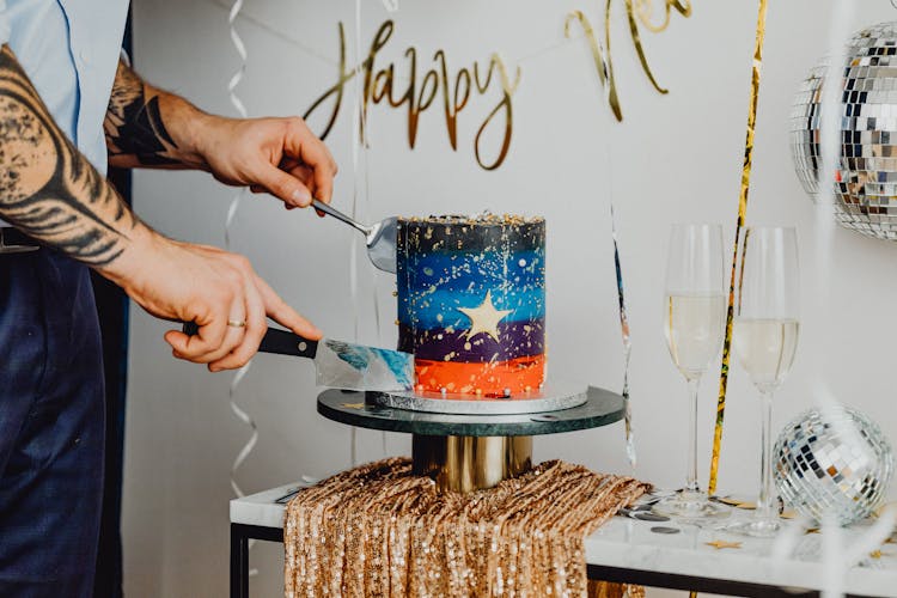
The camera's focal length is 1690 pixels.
<question>0.1 meters wide hole, the champagne flute at pixel (766, 342) pass or not
True or false?</question>
<answer>true</answer>
<question>Length of the cake stand at pixel (469, 434)? A rough figure will do.</question>
<answer>0.3 meters</answer>
<question>Could a parallel gripper set to 0.08 meters close around the layered cake? True or false?</question>
<answer>false</answer>
<question>what is distance of the knife to the camera
A rough figure will do.</question>
<answer>1.4 meters</answer>
<question>How far from the camera would you say the layered cake is? A rough figure will do.</question>
<answer>1.4 meters</answer>
